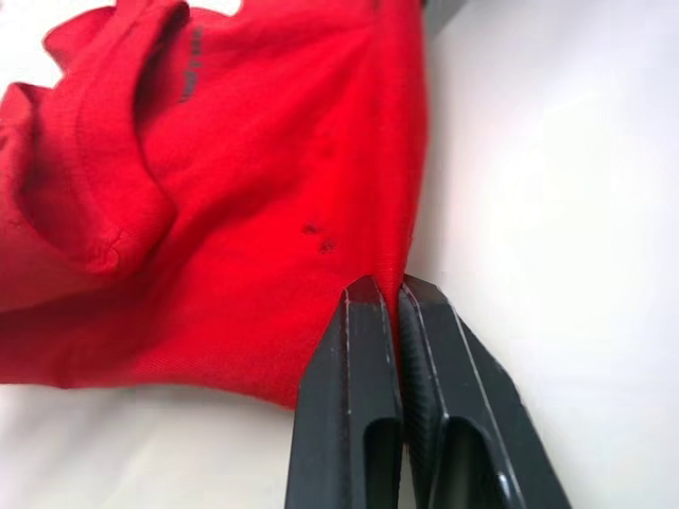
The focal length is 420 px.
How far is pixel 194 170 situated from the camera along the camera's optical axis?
12.8 centimetres

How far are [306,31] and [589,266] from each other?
0.404 feet

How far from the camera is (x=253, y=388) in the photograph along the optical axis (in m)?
0.092

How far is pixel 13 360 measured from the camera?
0.118 m

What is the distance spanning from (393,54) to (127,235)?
0.089 meters

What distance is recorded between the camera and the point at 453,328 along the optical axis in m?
0.070

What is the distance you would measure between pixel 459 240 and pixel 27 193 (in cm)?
12.0

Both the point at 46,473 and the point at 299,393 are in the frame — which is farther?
the point at 46,473

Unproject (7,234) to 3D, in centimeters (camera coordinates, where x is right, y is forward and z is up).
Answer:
(-8.4, 10.4, 0.5)

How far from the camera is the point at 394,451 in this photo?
0.061m

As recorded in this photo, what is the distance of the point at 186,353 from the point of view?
0.105 meters

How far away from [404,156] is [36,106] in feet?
0.416

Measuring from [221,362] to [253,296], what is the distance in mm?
19

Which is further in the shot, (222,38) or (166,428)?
(222,38)

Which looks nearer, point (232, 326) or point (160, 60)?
point (232, 326)

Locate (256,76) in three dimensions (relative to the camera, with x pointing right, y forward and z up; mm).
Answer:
(-29, 145, 62)

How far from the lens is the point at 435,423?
0.198 ft

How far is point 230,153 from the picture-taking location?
0.127 metres

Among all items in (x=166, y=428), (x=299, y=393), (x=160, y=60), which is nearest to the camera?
(x=299, y=393)

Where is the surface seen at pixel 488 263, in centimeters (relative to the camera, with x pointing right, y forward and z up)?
(3.3, 9.3, -0.2)

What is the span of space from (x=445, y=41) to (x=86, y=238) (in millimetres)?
131

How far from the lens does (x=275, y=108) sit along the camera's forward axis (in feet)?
0.435

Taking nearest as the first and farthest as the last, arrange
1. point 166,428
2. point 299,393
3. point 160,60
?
point 299,393 < point 166,428 < point 160,60
